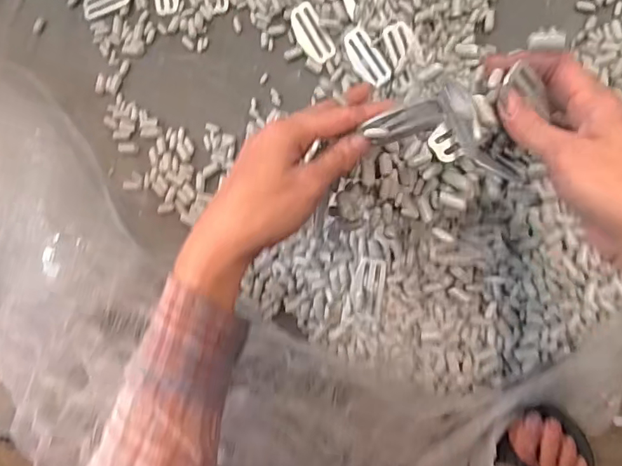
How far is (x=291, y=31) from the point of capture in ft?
1.756

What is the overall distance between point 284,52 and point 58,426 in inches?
15.82

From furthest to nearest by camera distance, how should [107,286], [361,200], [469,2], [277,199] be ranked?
[469,2] → [107,286] → [361,200] → [277,199]

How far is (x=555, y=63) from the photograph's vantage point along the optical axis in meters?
0.298

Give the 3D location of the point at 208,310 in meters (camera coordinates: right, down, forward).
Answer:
(-0.054, 0.041, 0.269)

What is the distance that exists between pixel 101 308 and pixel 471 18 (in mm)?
434

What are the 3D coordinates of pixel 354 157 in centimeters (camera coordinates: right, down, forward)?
(2.7, -4.7, 31.7)

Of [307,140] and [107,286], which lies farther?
[107,286]

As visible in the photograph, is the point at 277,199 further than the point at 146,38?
No

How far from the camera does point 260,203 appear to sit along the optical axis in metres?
0.276

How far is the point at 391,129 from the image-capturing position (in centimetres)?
31.6

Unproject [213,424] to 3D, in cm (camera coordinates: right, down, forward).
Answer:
(-5.4, 10.6, 28.4)

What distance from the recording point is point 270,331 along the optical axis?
46.3cm

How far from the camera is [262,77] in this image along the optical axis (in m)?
0.540

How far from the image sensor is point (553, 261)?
42.3cm

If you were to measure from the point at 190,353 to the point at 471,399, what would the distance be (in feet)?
0.958

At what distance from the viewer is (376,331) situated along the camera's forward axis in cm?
46.7

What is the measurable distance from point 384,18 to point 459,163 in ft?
0.721

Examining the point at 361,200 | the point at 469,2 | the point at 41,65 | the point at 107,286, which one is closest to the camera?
the point at 361,200

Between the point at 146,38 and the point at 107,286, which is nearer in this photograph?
the point at 107,286

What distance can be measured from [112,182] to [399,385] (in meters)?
0.363

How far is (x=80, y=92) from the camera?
1.793ft

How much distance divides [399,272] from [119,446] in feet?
0.893
